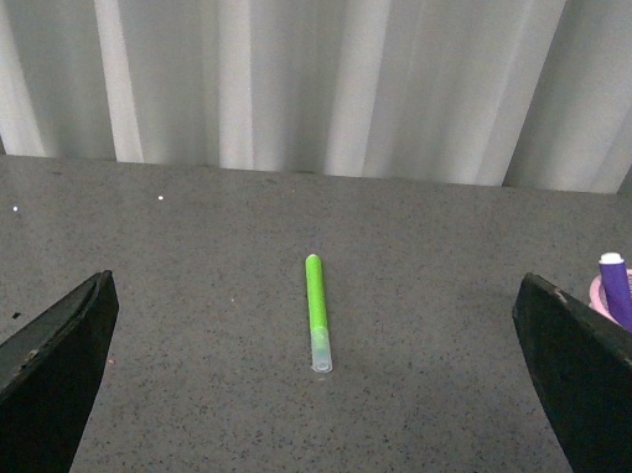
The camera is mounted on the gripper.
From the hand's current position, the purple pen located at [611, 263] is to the right.
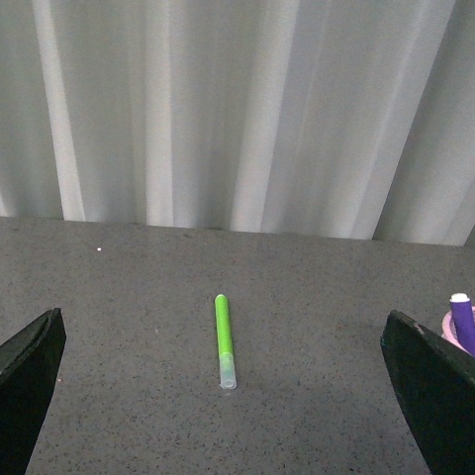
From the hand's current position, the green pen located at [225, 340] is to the right.
